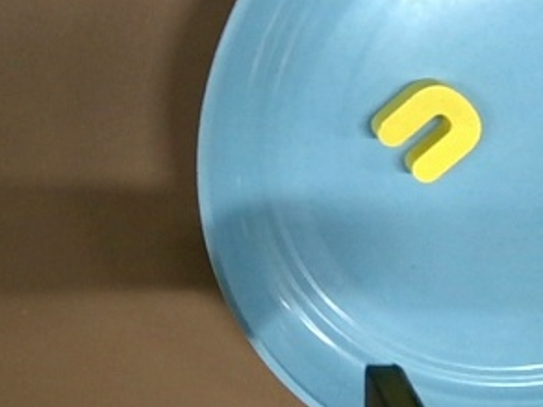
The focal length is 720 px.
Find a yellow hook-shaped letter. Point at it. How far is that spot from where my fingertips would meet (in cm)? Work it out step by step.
Where the fingertips would meet: pixel (155, 376), depth ≈ 16.4 cm
Yellow hook-shaped letter: pixel (427, 102), depth ≈ 18.7 cm
Forward = object depth − fingertip depth = 18.7 − 16.4 = 2.3 cm
Right of the fingertips ≈ 6.9 cm
Down from the fingertips ≈ -6.3 cm
Distance = √(forward² + right² + down²) = √(2.3² + 6.9² + (-6.3)²) = 9.6 cm
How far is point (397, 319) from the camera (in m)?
0.213
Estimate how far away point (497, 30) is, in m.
0.189
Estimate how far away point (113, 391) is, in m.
0.226
